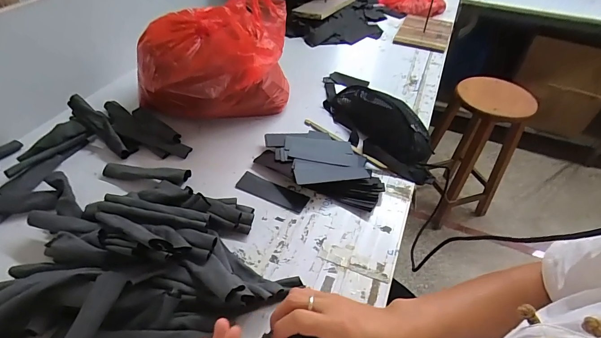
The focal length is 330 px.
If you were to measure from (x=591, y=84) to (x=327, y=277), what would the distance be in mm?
1642

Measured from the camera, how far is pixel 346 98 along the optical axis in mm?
904

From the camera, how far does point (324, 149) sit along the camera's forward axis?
75.7 cm

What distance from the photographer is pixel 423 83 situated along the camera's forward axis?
105.0 cm

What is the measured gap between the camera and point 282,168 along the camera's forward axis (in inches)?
28.11

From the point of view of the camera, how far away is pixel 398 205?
0.674 m

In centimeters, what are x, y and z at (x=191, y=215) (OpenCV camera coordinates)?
(-18.1, 7.7, 55.3)

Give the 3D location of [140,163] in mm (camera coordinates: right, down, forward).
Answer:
(-345, -12, 717)

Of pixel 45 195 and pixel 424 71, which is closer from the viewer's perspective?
pixel 45 195

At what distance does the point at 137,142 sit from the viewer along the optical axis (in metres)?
0.743

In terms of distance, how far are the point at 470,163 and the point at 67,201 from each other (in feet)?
4.373

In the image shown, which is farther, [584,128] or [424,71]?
[584,128]

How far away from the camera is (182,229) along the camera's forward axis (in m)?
0.541

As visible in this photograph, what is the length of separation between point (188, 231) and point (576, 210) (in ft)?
7.088

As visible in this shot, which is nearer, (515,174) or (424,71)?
(424,71)

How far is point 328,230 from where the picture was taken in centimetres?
62.4

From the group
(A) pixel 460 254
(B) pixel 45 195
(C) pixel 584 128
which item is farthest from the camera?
(C) pixel 584 128

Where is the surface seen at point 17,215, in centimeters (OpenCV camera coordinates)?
(-51.1, 8.5, 60.1)

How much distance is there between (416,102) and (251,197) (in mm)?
586

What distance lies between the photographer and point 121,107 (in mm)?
849

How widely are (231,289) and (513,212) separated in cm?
188.9

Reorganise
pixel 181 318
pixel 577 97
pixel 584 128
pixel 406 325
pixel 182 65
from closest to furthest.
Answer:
pixel 406 325 → pixel 181 318 → pixel 182 65 → pixel 577 97 → pixel 584 128

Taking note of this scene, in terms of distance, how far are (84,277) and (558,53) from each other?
1.963 meters
